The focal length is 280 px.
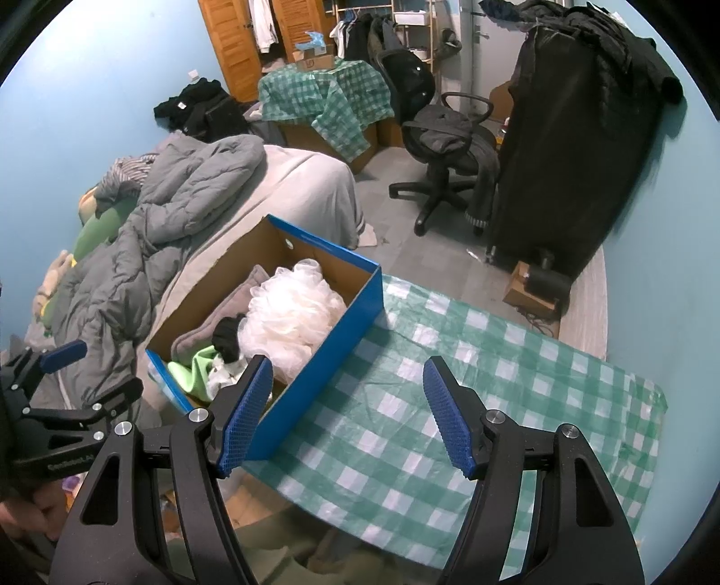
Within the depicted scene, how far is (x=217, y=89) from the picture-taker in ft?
4.77

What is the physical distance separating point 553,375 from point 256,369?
438 millimetres

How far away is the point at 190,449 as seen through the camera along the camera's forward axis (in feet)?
0.21

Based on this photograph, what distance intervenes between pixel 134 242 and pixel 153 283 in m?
0.17

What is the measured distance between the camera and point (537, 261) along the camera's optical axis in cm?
103.8

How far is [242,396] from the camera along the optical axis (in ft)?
0.30

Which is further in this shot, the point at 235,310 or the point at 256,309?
the point at 235,310

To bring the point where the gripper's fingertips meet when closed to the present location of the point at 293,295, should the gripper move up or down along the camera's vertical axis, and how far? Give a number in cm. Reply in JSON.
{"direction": "up", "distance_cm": 3.2}

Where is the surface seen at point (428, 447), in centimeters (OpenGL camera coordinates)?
(10.8, -21.0, -32.3)

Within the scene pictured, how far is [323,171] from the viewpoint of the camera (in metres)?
1.14

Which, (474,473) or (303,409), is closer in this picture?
(474,473)

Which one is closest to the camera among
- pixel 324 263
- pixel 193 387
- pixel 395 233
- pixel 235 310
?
pixel 193 387

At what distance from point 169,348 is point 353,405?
30.2 centimetres

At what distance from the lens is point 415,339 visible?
41.1cm

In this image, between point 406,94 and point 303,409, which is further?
point 406,94

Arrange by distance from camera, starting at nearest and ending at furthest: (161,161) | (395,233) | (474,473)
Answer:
(474,473), (161,161), (395,233)

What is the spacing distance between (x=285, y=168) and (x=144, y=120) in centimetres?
136.7

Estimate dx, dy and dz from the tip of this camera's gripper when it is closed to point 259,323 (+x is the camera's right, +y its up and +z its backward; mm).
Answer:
(-111, -3, -203)

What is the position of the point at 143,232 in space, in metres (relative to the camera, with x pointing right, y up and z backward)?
(-0.785, 0.227, -0.834)

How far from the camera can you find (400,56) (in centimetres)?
95.2

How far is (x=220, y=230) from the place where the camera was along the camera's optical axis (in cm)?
99.2

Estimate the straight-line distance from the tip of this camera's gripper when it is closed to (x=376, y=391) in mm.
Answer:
273

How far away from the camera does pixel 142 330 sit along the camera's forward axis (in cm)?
76.4

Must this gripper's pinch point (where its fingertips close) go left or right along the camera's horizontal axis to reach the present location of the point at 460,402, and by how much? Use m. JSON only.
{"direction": "right", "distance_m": 0.039}

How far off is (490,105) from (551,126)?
2.207 ft

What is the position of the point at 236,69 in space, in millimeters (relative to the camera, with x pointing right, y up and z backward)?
(-964, 1914, -1667)

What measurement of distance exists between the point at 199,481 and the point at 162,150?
156.5cm
